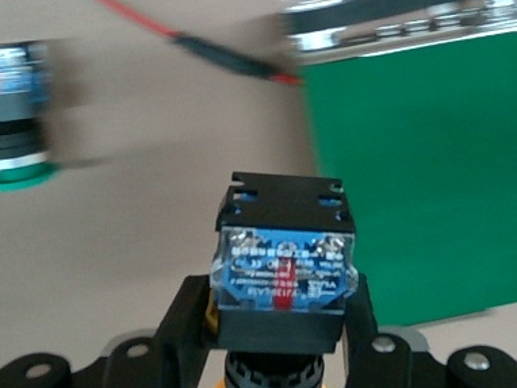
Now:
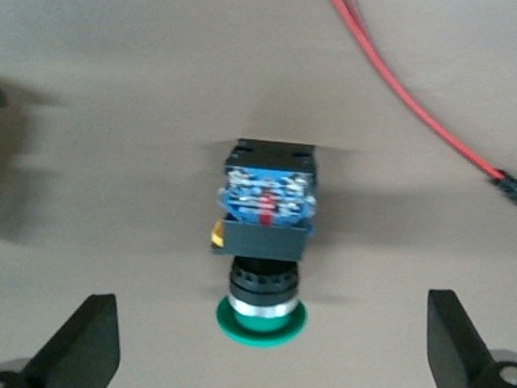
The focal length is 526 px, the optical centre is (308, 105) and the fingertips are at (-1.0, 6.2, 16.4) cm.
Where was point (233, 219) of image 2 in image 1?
out of view
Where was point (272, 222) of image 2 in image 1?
out of view
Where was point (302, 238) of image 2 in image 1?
[28, 99]
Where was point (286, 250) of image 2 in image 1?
[17, 110]
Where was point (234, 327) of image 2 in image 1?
out of view
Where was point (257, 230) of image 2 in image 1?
out of view
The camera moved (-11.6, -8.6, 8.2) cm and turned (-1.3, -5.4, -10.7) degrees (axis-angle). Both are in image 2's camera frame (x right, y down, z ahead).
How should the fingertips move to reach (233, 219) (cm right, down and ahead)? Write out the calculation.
Same point in image 1: out of view, so can't triangulate
Depth: about 20.4 cm
Right of the camera = (x - centre x) * depth / focal length = (233 - 308) * 20.4 / 526 = -2.9 cm
Down from the camera = (y - centre y) * depth / focal length = (219 - 105) * 20.4 / 526 = 4.4 cm
Offset = (right, down, depth) - fingertips = (-2.9, 4.4, 20.4) - (-1.0, 6.2, 16.4) = (-1.9, -1.8, 4.0) cm
Would the fingertips close on that exact spot? no
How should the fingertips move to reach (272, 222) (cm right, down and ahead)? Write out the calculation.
Same point in image 1: out of view, so can't triangulate
Depth: about 20.2 cm
Right of the camera = (x - centre x) * depth / focal length = (272 - 308) * 20.2 / 526 = -1.4 cm
Down from the camera = (y - centre y) * depth / focal length = (222 - 105) * 20.2 / 526 = 4.5 cm
Offset = (right, down, depth) - fingertips = (-1.4, 4.5, 20.2) - (-1.0, 6.2, 16.4) = (-0.4, -1.7, 3.8) cm
Would the fingertips close on that exact spot? no
